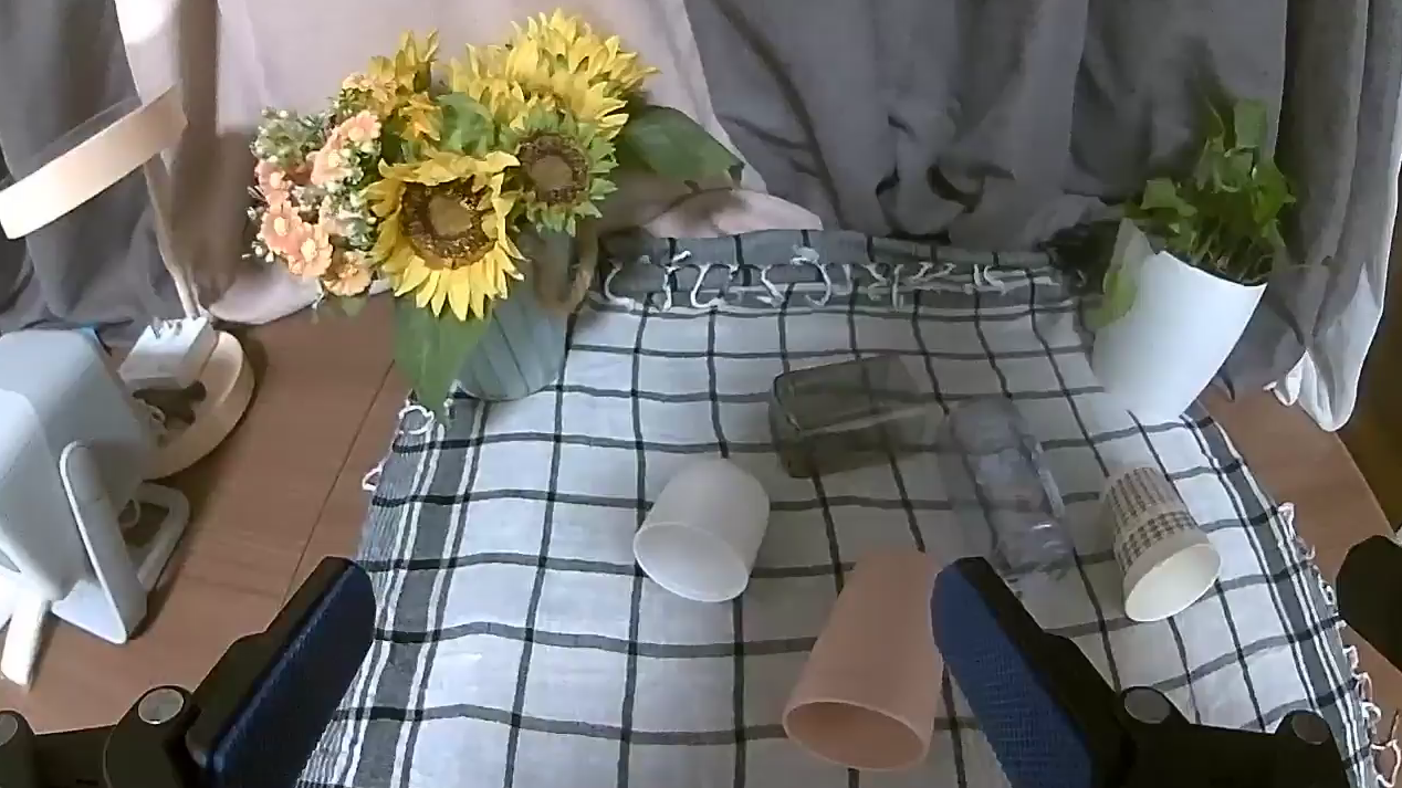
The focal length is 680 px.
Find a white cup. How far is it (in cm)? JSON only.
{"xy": [700, 538], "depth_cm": 35.5}
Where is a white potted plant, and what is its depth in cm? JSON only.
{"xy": [1198, 250], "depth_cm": 37.6}
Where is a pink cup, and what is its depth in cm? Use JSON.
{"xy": [866, 699], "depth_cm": 26.8}
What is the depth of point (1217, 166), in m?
0.325
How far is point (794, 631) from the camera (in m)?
0.368
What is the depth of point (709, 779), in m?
0.304
